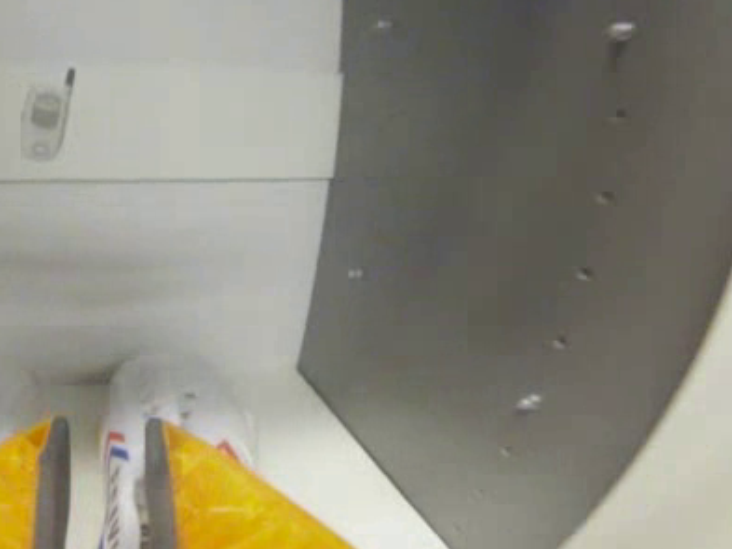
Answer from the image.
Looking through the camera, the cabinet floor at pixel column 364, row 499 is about 12.6 inches away.
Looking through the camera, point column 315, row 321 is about 16.5 inches away.
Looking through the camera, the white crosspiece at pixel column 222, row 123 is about 13.5 inches away.
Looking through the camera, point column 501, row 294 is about 10.1 inches away.
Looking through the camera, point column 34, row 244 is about 12.5 inches away.
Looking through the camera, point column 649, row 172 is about 7.3 inches away.
